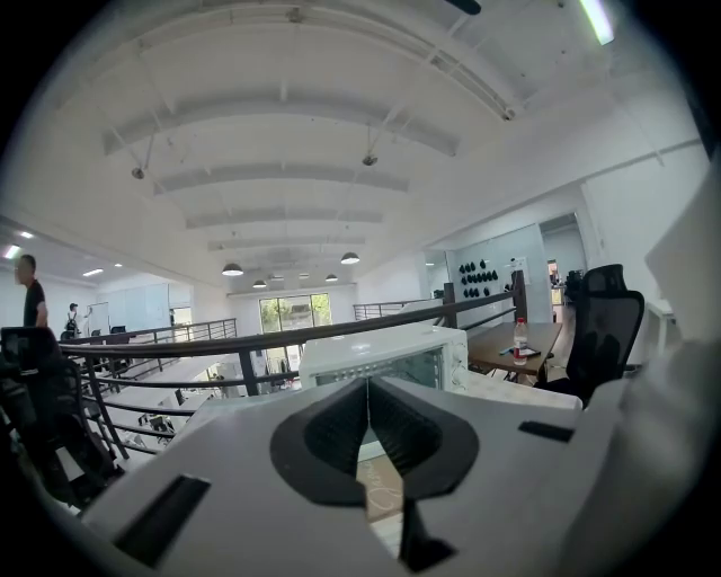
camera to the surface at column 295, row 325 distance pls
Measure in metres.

6.03

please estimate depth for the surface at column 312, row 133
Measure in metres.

1.98

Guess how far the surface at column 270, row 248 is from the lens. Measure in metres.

5.03

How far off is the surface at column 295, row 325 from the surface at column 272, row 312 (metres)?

1.02

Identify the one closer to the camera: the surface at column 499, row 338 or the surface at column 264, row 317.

surface at column 499, row 338

